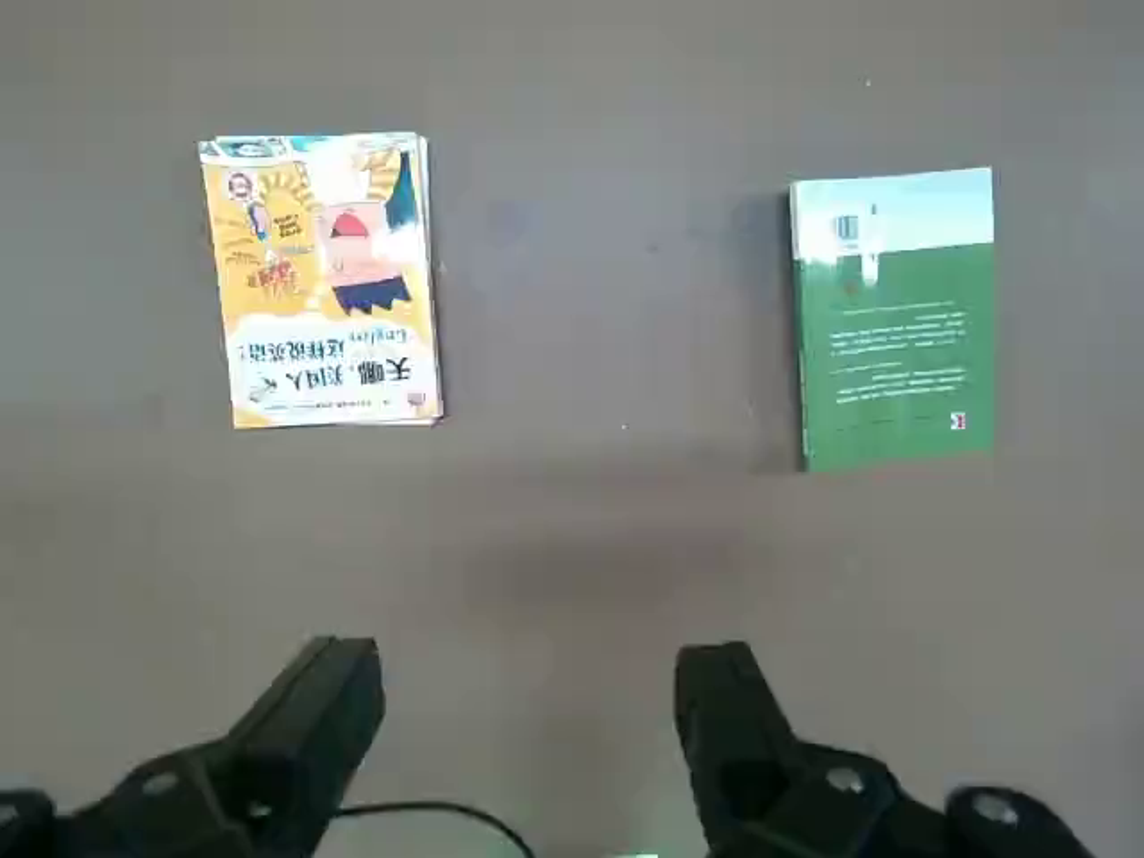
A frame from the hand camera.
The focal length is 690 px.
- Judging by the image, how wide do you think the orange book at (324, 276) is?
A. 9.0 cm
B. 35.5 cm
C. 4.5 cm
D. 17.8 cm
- D.
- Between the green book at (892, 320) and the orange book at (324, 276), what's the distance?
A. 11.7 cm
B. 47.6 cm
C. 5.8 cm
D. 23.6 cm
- B.
